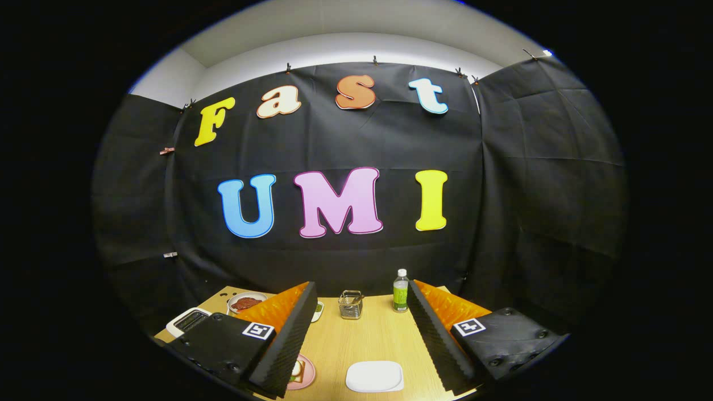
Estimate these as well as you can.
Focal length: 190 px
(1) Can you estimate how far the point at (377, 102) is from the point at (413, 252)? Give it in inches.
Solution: Around 32.9 inches.
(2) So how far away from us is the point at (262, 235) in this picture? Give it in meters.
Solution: Depth: 0.751 meters.
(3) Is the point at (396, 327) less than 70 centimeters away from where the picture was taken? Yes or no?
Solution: yes
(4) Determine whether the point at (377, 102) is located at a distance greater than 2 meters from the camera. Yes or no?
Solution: no
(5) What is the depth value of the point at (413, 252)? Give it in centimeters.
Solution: It's roughly 77.4 centimeters from the lens.
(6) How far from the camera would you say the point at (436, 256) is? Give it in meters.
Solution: It's roughly 0.784 meters from the lens.
